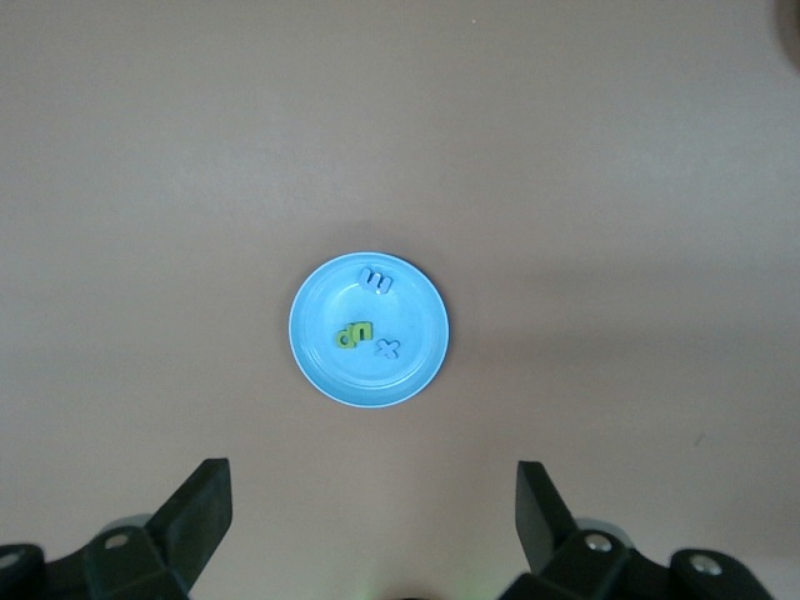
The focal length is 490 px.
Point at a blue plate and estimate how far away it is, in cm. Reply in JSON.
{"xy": [368, 318], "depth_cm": 62.2}
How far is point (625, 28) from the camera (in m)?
0.551
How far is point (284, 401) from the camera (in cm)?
65.1
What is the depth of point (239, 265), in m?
0.619
